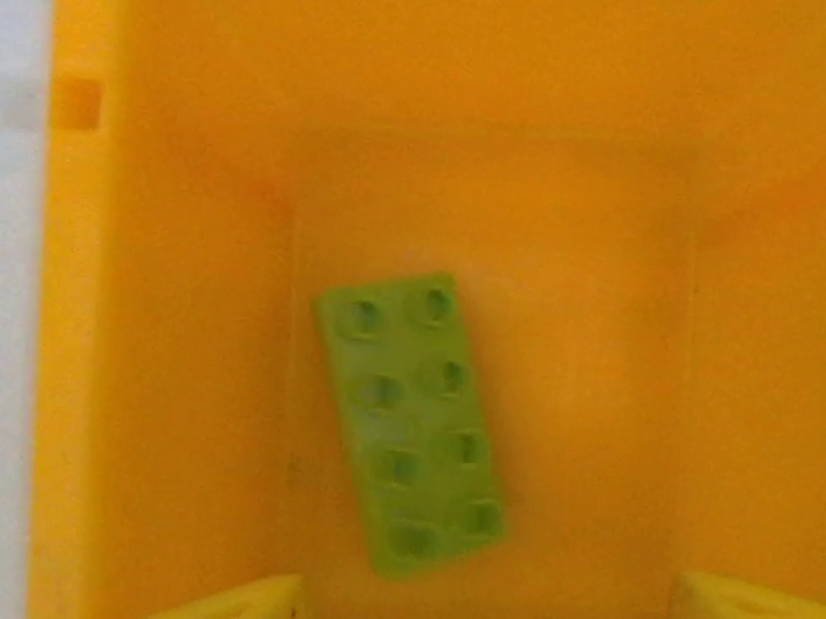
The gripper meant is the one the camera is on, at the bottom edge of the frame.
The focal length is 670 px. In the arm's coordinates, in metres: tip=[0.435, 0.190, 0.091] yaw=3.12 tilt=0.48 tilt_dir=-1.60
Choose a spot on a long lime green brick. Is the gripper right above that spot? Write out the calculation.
Long lime green brick: pixel (416, 446)
Spot straight below the gripper: (487, 522)
Offset right in the image: about -0.015 m
Offset up in the image: about 0.017 m
Image right, in the arm's axes = (cos(yaw), sin(yaw)) = (cos(3.12), sin(3.12)) = (-1.000, 0.022)
Image up, in the arm's axes = (-sin(yaw), cos(yaw)) = (-0.022, -1.000)
Move = offset right * image right + offset up * image up = -0.015 * (-1.000, 0.022) + 0.017 * (-0.022, -1.000) = (0.015, -0.017) m
Target = tip + move = (0.435, 0.190) + (0.015, -0.017) = (0.450, 0.173) m
Distance to move = sqrt(0.015^2 + (-0.017)^2) = 0.023 m
Lined up (within 0.02 m)? 0.023 >= 0.02, so no
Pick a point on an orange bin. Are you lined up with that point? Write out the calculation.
Orange bin: pixel (669, 158)
Spot straight below the gripper: (487, 522)
Offset right in the image: about 0.045 m
Offset up in the image: about 0.084 m
Image right, in the arm's axes = (cos(yaw), sin(yaw)) = (cos(3.12), sin(3.12)) = (-1.000, 0.022)
Image up, in the arm's axes = (-sin(yaw), cos(yaw)) = (-0.022, -1.000)
Move = offset right * image right + offset up * image up = 0.045 * (-1.000, 0.022) + 0.084 * (-0.022, -1.000) = (-0.047, -0.083) m
Target = tip + move = (0.435, 0.190) + (-0.047, -0.083) = (0.388, 0.107) m
Distance to move = sqrt((-0.047)^2 + (-0.083)^2) = 0.095 m
Lined up (within 0.02 m)? 0.095 >= 0.02, so no
